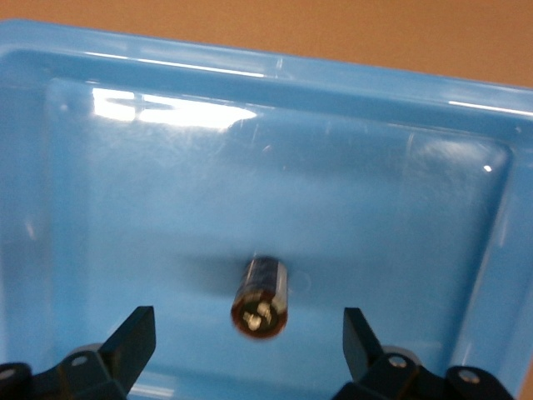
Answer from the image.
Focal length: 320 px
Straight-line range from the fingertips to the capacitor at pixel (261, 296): 0.6in.
